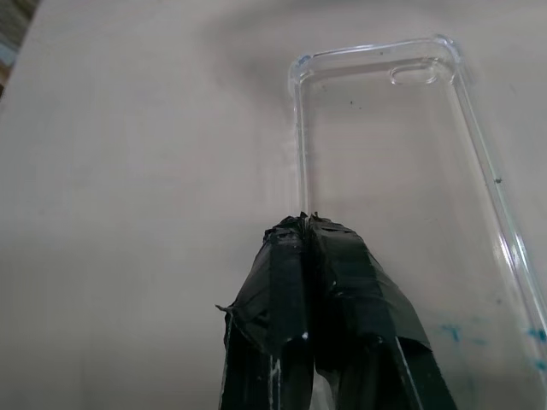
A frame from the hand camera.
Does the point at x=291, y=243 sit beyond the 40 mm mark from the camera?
yes
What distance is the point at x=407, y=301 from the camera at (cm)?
I'd estimate 7 cm.
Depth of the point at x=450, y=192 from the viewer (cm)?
I'd say 12 cm.
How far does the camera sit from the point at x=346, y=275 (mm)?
Its depth is about 64 mm.
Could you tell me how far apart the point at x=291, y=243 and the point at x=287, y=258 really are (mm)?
7 mm
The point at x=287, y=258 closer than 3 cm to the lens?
no
